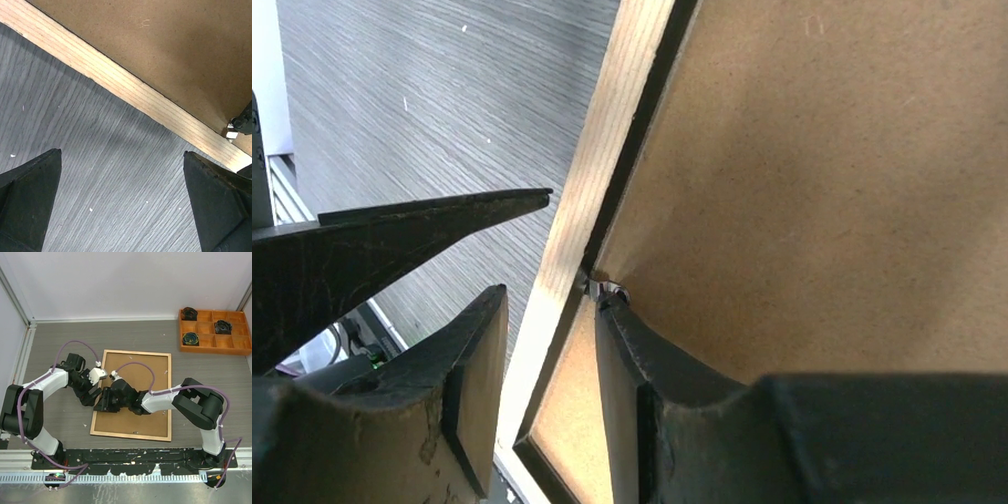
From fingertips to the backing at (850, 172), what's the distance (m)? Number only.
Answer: 0.089
